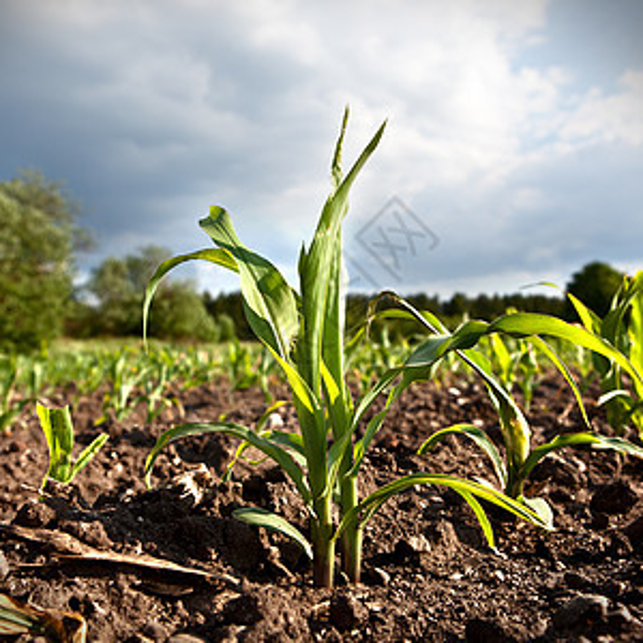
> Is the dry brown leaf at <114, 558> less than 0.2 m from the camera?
No.
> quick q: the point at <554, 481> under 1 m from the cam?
Yes.
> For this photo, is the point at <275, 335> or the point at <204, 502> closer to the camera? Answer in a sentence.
The nearer one is the point at <275, 335>.
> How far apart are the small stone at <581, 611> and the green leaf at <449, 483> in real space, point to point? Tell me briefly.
Approximately 0.097 m.
